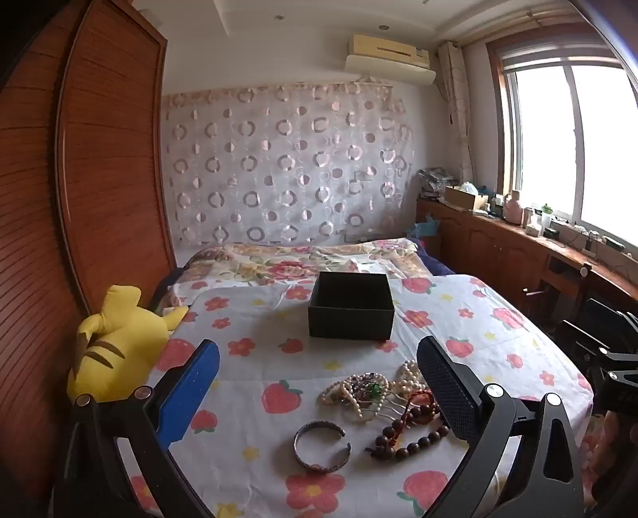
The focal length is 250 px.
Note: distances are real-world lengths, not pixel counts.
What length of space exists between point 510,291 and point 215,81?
2.829 metres

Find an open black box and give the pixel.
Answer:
(351,305)

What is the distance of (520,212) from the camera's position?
1264 millimetres

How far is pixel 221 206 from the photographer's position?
79.80 inches

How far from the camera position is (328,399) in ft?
0.867

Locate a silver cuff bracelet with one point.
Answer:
(322, 446)

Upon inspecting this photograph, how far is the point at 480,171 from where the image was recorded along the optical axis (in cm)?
175.4

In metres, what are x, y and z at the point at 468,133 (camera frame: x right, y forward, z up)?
(1.400, 1.704, 1.288)

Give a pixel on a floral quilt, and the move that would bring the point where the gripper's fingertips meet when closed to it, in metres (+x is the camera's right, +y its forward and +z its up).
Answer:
(303, 261), offset (-0.084, 1.247, 0.089)

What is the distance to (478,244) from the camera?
1504mm

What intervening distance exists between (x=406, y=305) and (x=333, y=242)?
1912 millimetres

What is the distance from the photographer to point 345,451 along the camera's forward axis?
0.200 metres

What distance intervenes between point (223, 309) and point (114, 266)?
64.2cm

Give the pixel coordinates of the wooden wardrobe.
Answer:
(100, 179)

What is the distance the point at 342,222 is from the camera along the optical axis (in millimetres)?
2268

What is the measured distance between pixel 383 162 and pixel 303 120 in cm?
82.0

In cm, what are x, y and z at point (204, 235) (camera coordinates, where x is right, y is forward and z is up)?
(-106.5, 209.7, 33.1)

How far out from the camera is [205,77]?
4.950 ft

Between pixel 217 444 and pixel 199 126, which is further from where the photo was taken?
pixel 199 126

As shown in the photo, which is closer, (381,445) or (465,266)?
(381,445)

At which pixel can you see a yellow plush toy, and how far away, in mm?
(116, 343), 443 mm

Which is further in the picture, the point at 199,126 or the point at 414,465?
the point at 199,126

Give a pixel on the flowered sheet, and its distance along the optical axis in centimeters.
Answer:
(255, 351), 34.6 centimeters
